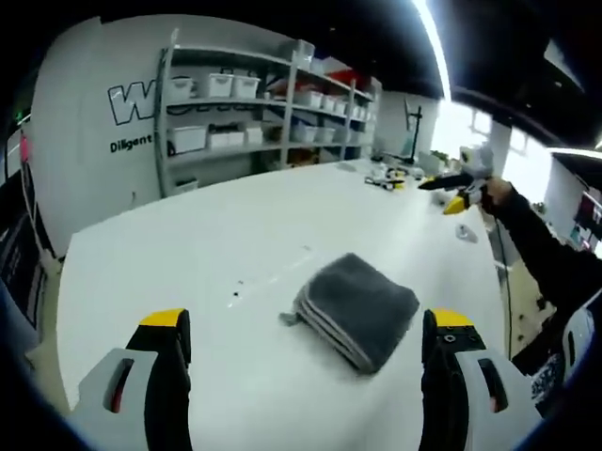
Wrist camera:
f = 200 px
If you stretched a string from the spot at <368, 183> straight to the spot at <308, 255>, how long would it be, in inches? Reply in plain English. Straight line: 30.6 inches.
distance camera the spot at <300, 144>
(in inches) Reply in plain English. Around 104.5 inches.
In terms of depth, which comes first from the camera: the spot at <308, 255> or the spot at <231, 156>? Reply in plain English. I'd say the spot at <308, 255>.
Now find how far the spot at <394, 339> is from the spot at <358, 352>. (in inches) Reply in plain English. Looks like 2.7 inches.
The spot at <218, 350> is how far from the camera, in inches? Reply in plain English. Around 9.7 inches.
